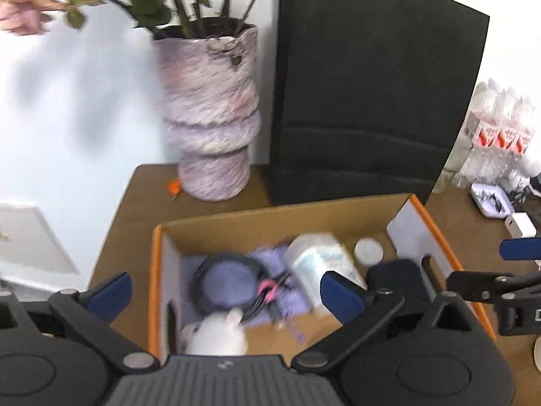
With pixel rows counted downward from the top edge, which has the smaller row number, the purple-grey vase or the white plush?
Options: the white plush | the purple-grey vase
the purple-grey vase
Which way should the camera pan to bring the dark blue case near [394, 276] to the middle of the frame: left or right?
Options: right | left
right
Is there more horizontal room between the dark blue case near [394, 276] and the right edge of the photo than between it and the left edge?
Options: yes | no
no
